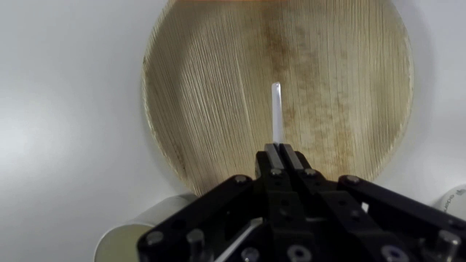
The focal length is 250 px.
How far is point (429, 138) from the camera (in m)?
0.25
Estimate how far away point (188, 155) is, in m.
0.26
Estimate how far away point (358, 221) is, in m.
0.09
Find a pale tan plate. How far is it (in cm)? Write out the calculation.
Position in the image: (324, 46)
Edge pixels: (143, 97), (411, 97)
Size in pixels = 411 - 143 = 268 px
Real size ≈ 24.9 cm
Distance = focal length · real size / size in pixels = 250 · 24.9 / 268 = 23.2 cm
